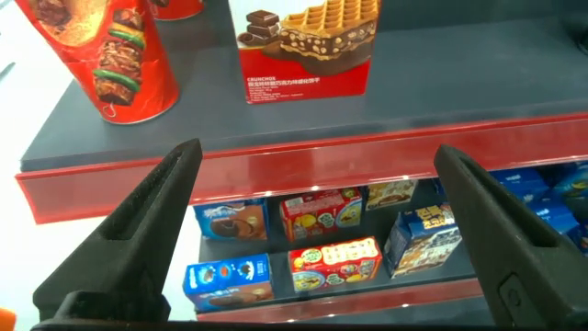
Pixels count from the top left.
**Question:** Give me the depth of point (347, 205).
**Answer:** The camera is 55.0 centimetres from point (347, 205).

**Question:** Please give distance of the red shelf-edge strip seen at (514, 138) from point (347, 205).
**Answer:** About 34.2 centimetres, straight-line.

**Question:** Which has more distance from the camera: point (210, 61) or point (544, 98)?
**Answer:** point (210, 61)

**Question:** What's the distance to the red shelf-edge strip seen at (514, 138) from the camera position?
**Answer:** Roughly 22.8 centimetres from the viewpoint.

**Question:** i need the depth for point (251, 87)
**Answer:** 23.3 centimetres, roughly.

